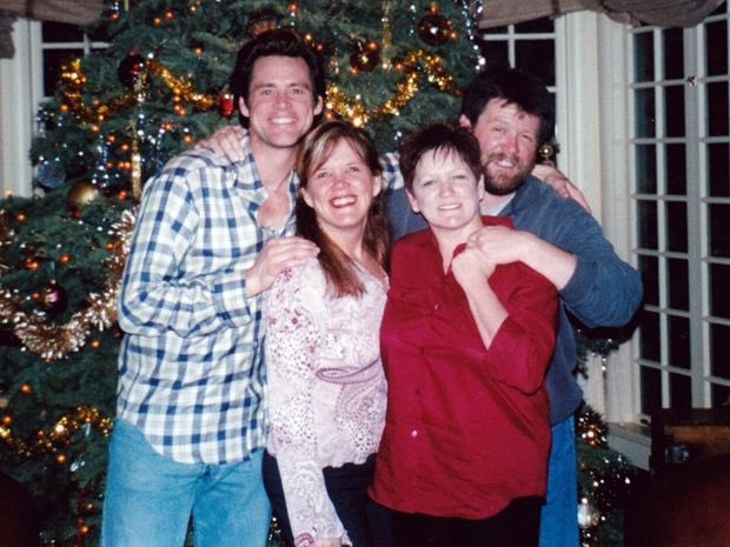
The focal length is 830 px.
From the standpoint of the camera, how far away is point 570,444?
2.24 meters

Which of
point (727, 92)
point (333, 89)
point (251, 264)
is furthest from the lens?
point (727, 92)

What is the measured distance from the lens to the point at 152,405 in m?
1.96

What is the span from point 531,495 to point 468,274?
0.46 meters

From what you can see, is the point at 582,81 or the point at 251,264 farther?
the point at 582,81

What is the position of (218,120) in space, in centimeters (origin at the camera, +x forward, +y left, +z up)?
(307, 54, 57)

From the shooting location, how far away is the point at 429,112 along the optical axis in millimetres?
3133

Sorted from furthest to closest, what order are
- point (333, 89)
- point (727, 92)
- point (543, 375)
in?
point (727, 92)
point (333, 89)
point (543, 375)

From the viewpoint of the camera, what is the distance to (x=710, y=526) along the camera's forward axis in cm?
191

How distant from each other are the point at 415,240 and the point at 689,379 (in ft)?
9.73

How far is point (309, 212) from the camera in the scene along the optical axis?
1.96m

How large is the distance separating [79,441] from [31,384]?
0.32 meters

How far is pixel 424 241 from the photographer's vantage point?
6.15 ft

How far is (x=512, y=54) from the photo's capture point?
4656mm

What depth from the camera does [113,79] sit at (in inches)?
129

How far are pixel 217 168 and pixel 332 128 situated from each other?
0.97ft

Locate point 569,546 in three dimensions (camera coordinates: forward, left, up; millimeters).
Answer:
(2262, -556, -744)

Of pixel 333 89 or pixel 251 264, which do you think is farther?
pixel 333 89

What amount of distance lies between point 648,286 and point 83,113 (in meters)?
2.99

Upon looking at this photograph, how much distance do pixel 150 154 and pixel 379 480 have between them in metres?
1.99

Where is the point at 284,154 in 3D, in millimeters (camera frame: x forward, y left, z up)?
(2115, 205, 303)

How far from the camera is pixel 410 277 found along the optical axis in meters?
1.80

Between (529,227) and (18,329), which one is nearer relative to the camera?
(529,227)
